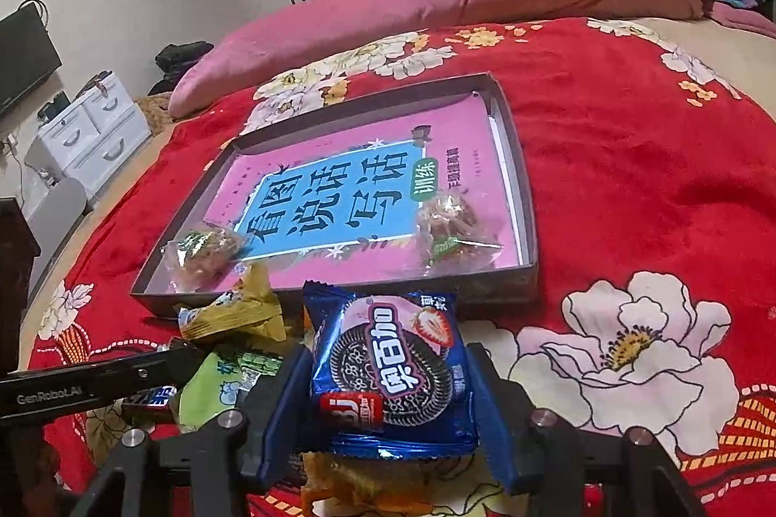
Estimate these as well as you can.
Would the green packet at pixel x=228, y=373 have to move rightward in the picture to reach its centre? Yes
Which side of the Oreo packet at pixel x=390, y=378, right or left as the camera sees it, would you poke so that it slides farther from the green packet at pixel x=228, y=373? Left
